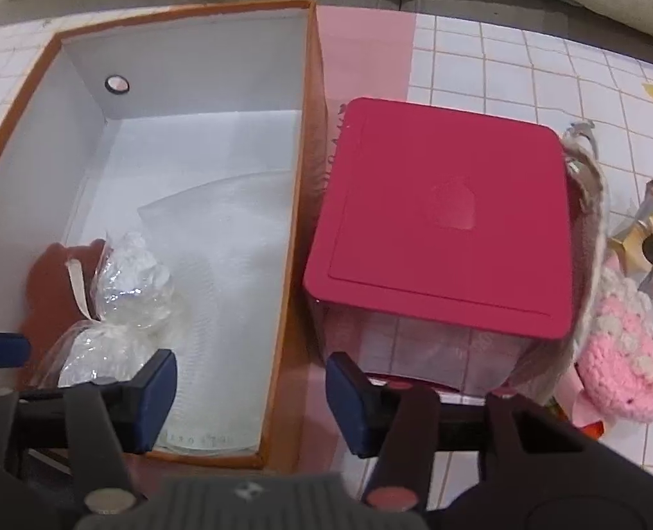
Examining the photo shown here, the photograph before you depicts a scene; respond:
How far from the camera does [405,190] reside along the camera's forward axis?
0.723ft

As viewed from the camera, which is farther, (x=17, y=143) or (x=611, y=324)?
(x=17, y=143)

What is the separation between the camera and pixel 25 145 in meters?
0.295

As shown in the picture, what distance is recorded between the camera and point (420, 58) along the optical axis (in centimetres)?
42.6

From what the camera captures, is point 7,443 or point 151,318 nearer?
point 7,443

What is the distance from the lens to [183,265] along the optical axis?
0.254 meters

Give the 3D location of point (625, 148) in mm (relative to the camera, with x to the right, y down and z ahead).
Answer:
(279, -101, 372)

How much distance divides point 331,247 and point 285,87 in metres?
0.219

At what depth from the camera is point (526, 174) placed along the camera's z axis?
0.222m

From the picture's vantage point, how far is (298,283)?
21.6 centimetres

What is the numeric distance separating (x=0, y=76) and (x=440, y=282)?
601 mm

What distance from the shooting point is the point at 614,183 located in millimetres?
356

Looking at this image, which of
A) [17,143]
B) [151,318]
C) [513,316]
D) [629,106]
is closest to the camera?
[513,316]

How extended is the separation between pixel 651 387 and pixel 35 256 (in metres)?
0.418

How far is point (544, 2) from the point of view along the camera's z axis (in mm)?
471

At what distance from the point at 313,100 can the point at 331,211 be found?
3.80 inches

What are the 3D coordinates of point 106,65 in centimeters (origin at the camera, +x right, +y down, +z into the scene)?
(-18.1, -17.0, 35.0)
